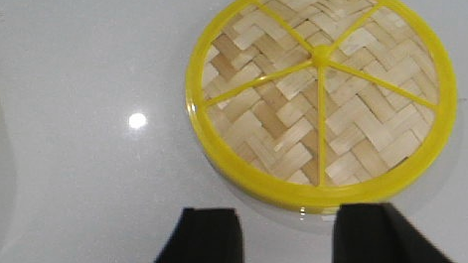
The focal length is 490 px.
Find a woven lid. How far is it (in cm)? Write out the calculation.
Position in the image: (321, 83)
Opposite edges: (191, 118), (450, 66)
Span in the image = sqrt((450 - 191)**2 + (118 - 66)**2) = 264 px
Physical span ~ 21.6 cm
Distance from the camera = focal length * physical span / span in the image = 490 * 21.6 / 264 = 40.1 cm
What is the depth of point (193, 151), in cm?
38.9
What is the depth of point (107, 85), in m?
0.419
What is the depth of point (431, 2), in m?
0.465
